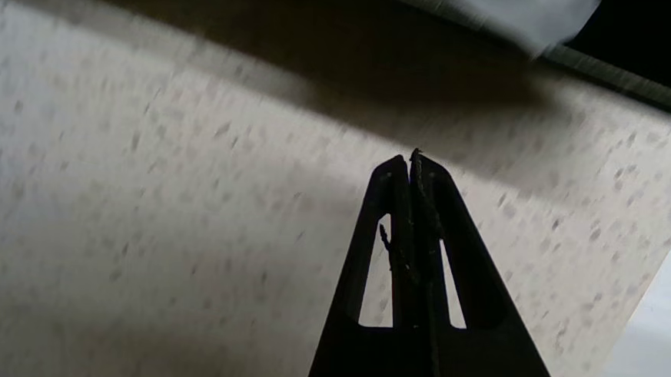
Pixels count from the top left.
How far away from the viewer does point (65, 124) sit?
About 16.3 cm.
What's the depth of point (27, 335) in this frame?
About 18.5 cm.
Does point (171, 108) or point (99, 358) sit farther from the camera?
Point (99, 358).
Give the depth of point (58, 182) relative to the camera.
About 16.8 cm.
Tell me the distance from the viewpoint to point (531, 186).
About 15.7 cm.
